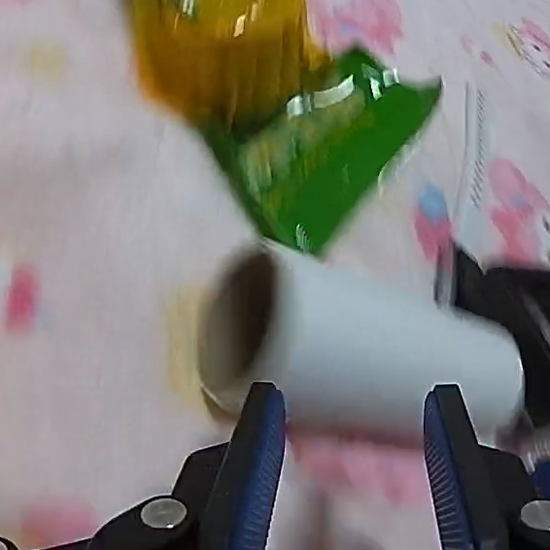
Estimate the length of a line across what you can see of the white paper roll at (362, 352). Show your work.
Real span ~ 4.1 cm
Opposite edges: (343, 434), (379, 285)
Span in pixels = sqrt((379 - 343)**2 + (434 - 285)**2) = 153 px
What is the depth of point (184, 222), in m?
0.165
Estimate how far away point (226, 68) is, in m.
0.183
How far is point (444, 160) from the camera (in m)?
0.266
